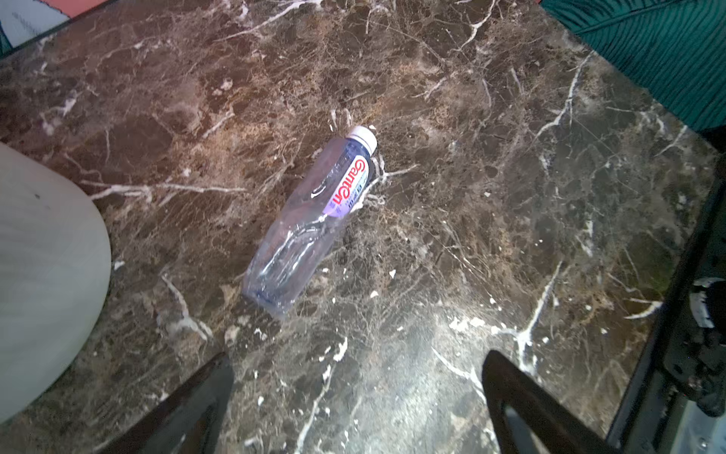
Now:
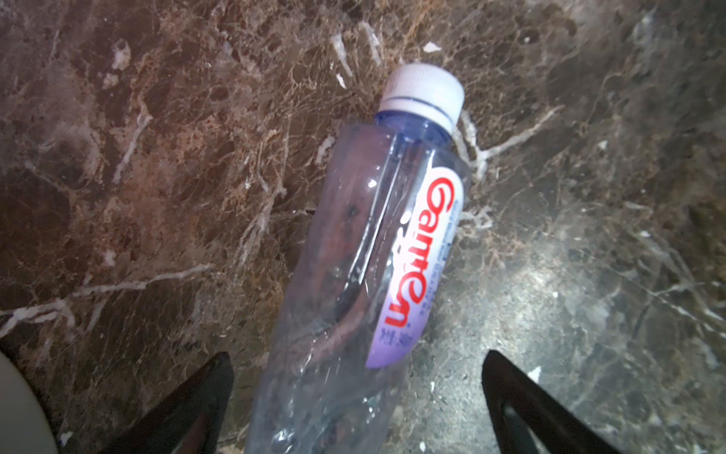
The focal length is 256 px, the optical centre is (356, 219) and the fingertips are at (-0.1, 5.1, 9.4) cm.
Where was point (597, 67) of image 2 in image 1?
[434, 154]
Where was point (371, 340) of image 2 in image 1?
[326, 204]
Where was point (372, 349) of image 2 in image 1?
[326, 207]
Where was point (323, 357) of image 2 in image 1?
[306, 206]
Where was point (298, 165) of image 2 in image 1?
[303, 156]
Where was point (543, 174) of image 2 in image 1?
[408, 188]
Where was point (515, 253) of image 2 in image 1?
[392, 217]
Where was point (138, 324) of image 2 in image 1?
[192, 209]
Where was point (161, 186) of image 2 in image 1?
[229, 146]
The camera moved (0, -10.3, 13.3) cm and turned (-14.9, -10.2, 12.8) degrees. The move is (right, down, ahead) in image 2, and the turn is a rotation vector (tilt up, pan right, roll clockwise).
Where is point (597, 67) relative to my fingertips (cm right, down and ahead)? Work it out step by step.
In image 1: (434, 154)
Lens distortion: small
Corrected for the turn = (434, 154) rotated by (14.9, 10.2, -12.8) degrees = (472, 43)
Parallax in x = 472 - 597 = -125 px
Pixels from centre = 472 - 356 = 116 px
Depth = (focal length · move right - pixels from centre · move ahead) / parallax = (256 · 0 - 116 · 13.3) / (-125) = (0 - 1542.8) / (-125) = -1542.8 / (-125) = 12.3 cm
Right of the camera ≈ 11.7 cm
Down from the camera ≈ -6.8 cm
From the fingertips = (right, down, depth) - fingertips = (11.7, -6.8, 12.3) - (-0.1, 5.1, 9.4) = (11.8, -11.9, 2.9) cm
Between the fingers? no
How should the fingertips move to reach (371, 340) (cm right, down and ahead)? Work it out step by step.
In image 1: (326, 204)
Lens distortion: small
Corrected for the turn = (326, 204) rotated by (14.9, 10.2, -12.8) degrees = (361, 138)
Parallax in y = 138 - 340 = -202 px
Pixels from centre = 138 - 219 = -81 px
Depth = (focal length · move down - pixels from centre · move ahead) / parallax = (256 · (-10.3) - (-81) · 13.3) / (-202) = (-2636.8 - (-1077.3)) / (-202) = -1559.5 / (-202) = 7.7 cm
Right of the camera ≈ 0.5 cm
Down from the camera ≈ 3.4 cm
From the fingertips = (right, down, depth) - fingertips = (0.5, 3.4, 7.7) - (-0.1, 5.1, 9.4) = (0.6, -1.7, -1.7) cm
Between the fingers? no
